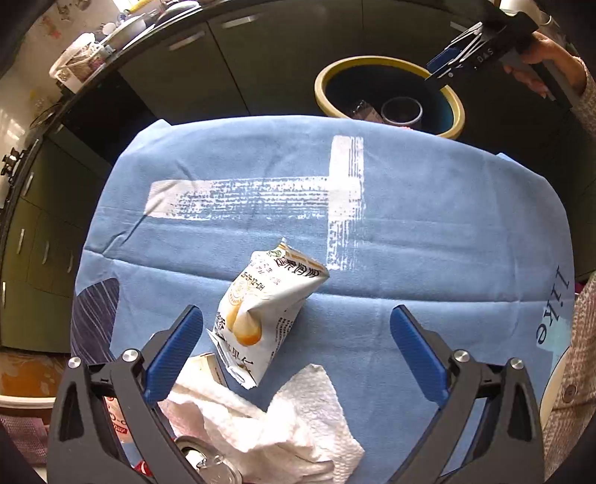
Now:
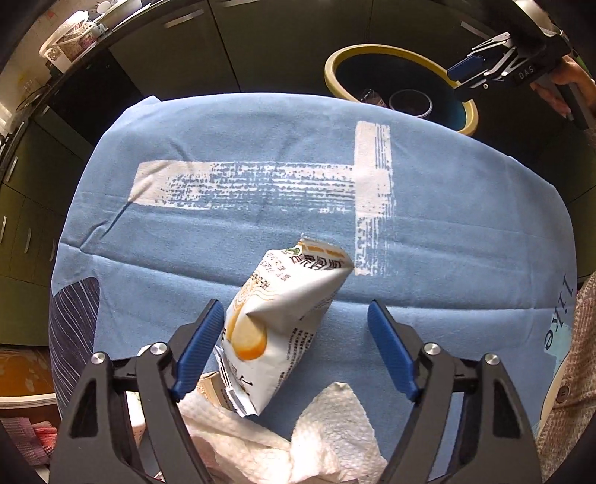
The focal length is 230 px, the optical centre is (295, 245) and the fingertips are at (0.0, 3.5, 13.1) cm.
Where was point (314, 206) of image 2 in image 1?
[293, 214]
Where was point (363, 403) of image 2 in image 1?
[334, 384]
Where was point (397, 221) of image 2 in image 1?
[366, 222]
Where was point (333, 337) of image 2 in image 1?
[308, 322]
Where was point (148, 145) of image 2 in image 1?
[159, 167]
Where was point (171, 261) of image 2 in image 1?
[179, 263]
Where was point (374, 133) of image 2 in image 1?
[348, 146]
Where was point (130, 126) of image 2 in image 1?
[143, 149]
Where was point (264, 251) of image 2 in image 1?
[251, 251]
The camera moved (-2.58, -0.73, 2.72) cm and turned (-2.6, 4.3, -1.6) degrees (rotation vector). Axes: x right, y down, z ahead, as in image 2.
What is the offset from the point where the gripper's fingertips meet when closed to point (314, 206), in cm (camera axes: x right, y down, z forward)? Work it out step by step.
Match in image 1: (293, 214)
Lens distortion: small
Without the rotation = (293, 214) rotated by (2.6, -4.3, 1.6) degrees = (277, 203)
Disparity in x = 277 − 314 = -37 px
Pixels from centre = 277 − 295 = -18 px
Depth = (focal length × move right − pixels from centre × move ahead) ÷ disparity = (230 × (-2.58) − (-18) × 2.72) ÷ (-37) = (-593.4 − (-48.96)) ÷ (-37) = -544.44 ÷ (-37) = 14.7 cm
Right of the camera = (x − centre x) × depth ÷ focal length = (314 − 295) × 14.7 ÷ 230 = 1.2 cm
Down from the camera = (y − centre y) × depth ÷ focal length = (206 − 245) × 14.7 ÷ 230 = -2.5 cm
From the fingertips = (right, down, depth) − fingertips = (1.2, -2.5, 14.7) − (0.0, 3.5, 13.1) = (1.2, -6.0, 1.6) cm
Between the fingers? no
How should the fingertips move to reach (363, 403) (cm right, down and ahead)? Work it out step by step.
Match in image 1: (334, 384)
Lens distortion: too large to triangulate
Depth ≈ 11.1 cm
Right of the camera ≈ 4.2 cm
Down from the camera ≈ 9.7 cm
From the fingertips = (right, down, depth) − fingertips = (4.2, 9.7, 11.1) − (0.0, 3.5, 13.1) = (4.2, 6.2, -2.0) cm
Between the fingers? no
